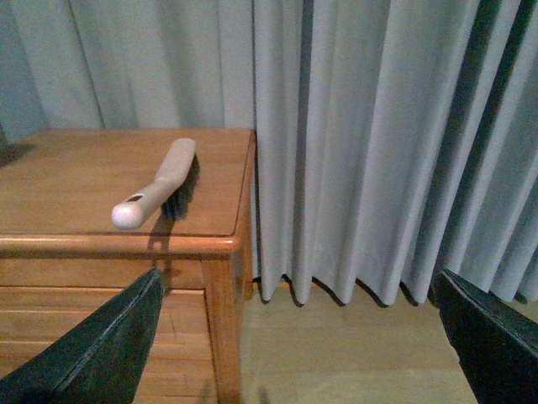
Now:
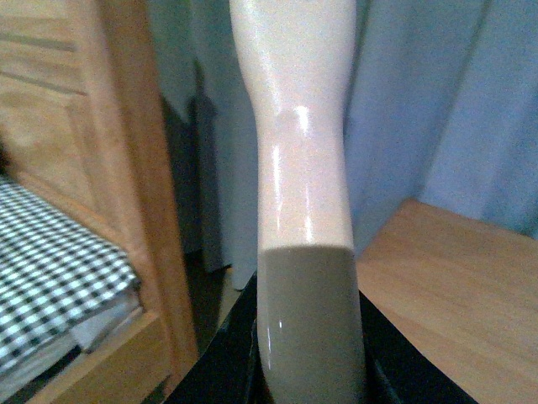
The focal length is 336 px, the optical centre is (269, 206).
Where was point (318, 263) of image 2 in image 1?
moved
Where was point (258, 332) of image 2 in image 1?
on the gripper
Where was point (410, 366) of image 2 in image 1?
on the gripper
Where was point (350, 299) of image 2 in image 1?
on the gripper
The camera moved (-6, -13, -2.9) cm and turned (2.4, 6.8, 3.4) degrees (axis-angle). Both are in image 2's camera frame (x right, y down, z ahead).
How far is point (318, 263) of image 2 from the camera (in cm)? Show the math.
In image 1: it moved, so can't triangulate
Depth ≈ 7.0 cm
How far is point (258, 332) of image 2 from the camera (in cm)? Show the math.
In image 1: it moves with the camera, so can't triangulate
Depth ≈ 7.1 cm
